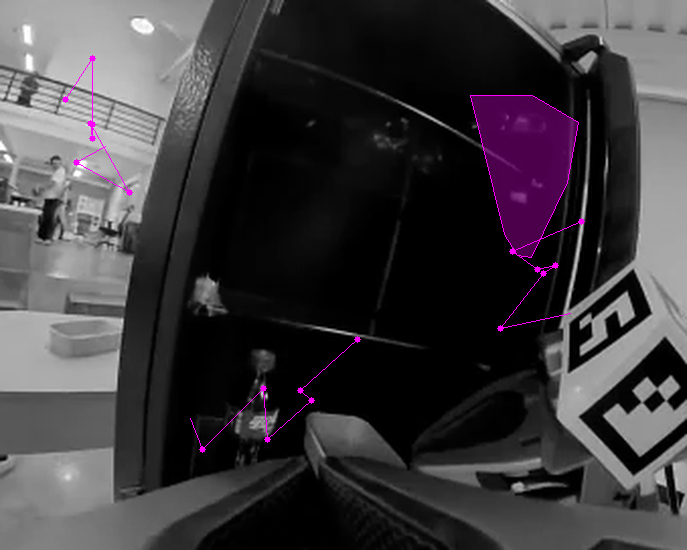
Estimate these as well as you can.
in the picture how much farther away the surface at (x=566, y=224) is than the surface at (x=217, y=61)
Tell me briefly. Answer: Just about 12.0 cm.
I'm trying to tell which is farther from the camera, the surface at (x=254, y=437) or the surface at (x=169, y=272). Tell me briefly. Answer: Looks like the surface at (x=254, y=437).
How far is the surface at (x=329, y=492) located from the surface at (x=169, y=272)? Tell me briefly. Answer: Close to 14.3 cm.
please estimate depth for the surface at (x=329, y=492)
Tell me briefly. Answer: 7.3 cm.
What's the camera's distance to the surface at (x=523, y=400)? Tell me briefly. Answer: Its depth is about 17.6 cm.
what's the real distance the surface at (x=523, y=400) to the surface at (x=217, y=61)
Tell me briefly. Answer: Looks like 28.5 cm.
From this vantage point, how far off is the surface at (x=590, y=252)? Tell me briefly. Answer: It's about 26.9 cm away.
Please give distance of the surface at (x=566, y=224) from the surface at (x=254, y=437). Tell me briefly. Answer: Approximately 39.7 cm.
